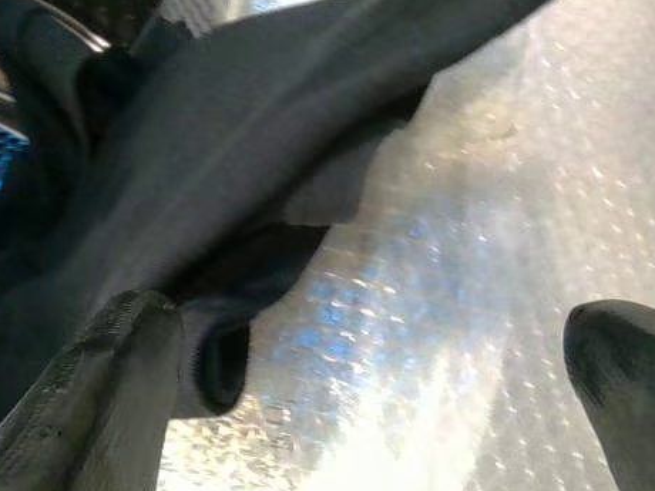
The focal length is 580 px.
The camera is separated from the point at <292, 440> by 18.4 cm.
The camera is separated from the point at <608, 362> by 8.9 cm.
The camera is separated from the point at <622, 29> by 23.5 cm.
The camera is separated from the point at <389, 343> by 18.6 cm.
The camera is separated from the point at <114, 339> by 7.5 cm.
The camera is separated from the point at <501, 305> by 19.1 cm.
